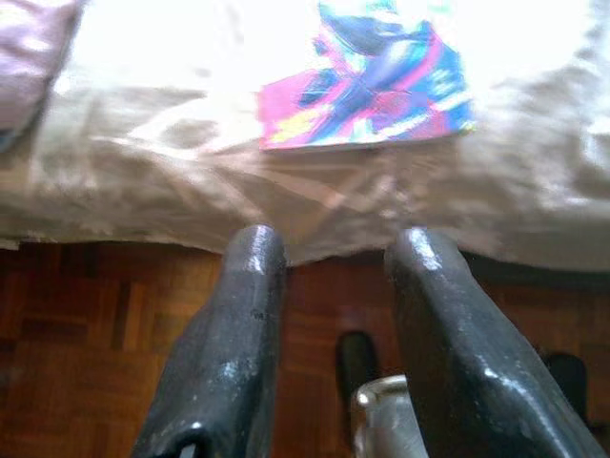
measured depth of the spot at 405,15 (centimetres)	25.4
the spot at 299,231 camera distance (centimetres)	29.2
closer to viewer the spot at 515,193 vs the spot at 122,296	spot at 515,193
